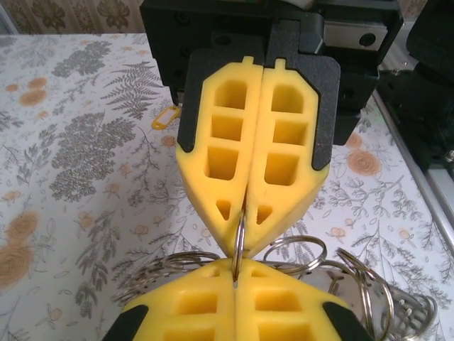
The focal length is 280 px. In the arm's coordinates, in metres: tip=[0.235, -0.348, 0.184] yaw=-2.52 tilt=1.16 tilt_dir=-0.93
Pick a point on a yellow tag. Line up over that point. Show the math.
Yellow tag: at (171, 113)
Spot straight below the gripper: (234, 272)
Offset right in the image ≈ -0.094 m
Offset up in the image ≈ 0.290 m
Image right, in the arm's axes = (cos(yaw), sin(yaw)) = (cos(-2.52), sin(-2.52)) = (-0.813, -0.582)
Image up, in the arm's axes = (-sin(yaw), cos(yaw)) = (0.582, -0.813)
Move = offset right × image right + offset up × image up = -0.094 × (-0.813, -0.582) + 0.290 × (0.582, -0.813) = (0.245, -0.181) m
Goal = tip + move = (0.235, -0.348) + (0.245, -0.181) = (0.480, -0.529) m
Distance to move = √(0.245² + (-0.181)²) = 0.305 m
Lined up to begin with (within 0.02 m)? 0.305 ≥ 0.02, so no
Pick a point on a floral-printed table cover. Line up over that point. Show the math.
Floral-printed table cover: at (95, 205)
Spot straight below the gripper: (234, 272)
Offset right in the image ≈ -0.159 m
Offset up in the image ≈ 0.136 m
Image right, in the arm's axes = (cos(yaw), sin(yaw)) = (cos(-2.52), sin(-2.52)) = (-0.813, -0.582)
Image up, in the arm's axes = (-sin(yaw), cos(yaw)) = (0.582, -0.813)
Move = offset right × image right + offset up × image up = -0.159 × (-0.813, -0.582) + 0.136 × (0.582, -0.813) = (0.208, -0.018) m
Goal = tip + move = (0.235, -0.348) + (0.208, -0.018) = (0.443, -0.366) m
Distance to move = √(0.208² + (-0.018)²) = 0.209 m
Lined up to begin with (within 0.02 m)? 0.209 ≥ 0.02, so no
